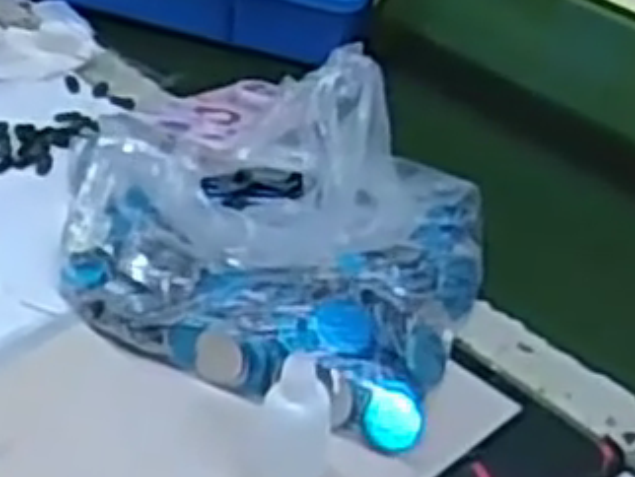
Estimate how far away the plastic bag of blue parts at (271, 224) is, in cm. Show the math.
Opposite edges: (81, 143), (476, 300)
Physical size: about 24.8 cm
Apparent size = sqrt((476 - 81)^2 + (300 - 143)^2) = 425 px
Focal length: about 1320 px
Depth = focal length * physical size / apparent size = 1320 * 24.8 / 425 = 77.0 cm
